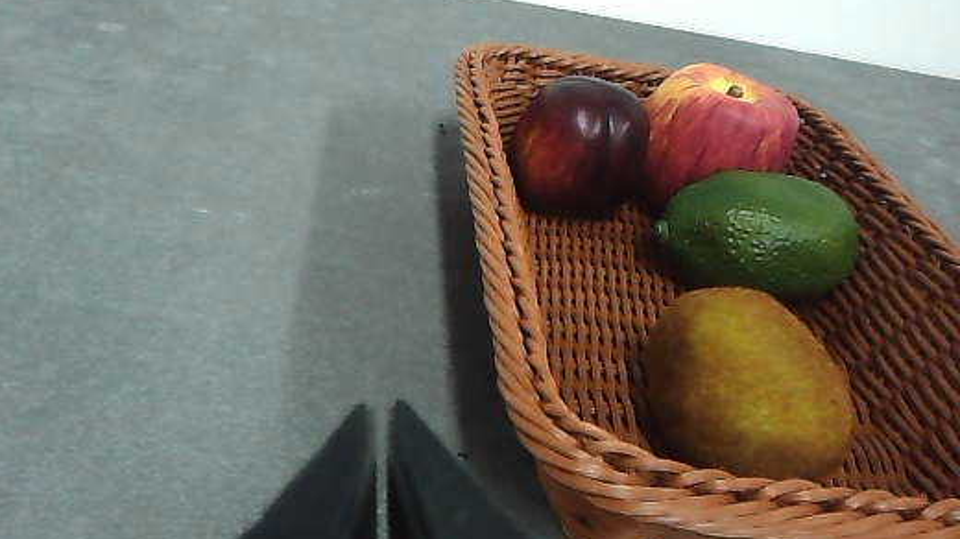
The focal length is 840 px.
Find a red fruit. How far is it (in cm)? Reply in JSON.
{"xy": [720, 126], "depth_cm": 38.0}
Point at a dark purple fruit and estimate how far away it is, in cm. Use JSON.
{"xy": [576, 143], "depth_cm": 37.2}
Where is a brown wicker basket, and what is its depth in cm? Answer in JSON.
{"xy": [517, 318], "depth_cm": 24.9}
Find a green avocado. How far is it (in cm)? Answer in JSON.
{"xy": [761, 231], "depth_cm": 34.0}
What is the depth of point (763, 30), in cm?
74.5
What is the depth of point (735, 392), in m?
0.258
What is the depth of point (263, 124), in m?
0.449
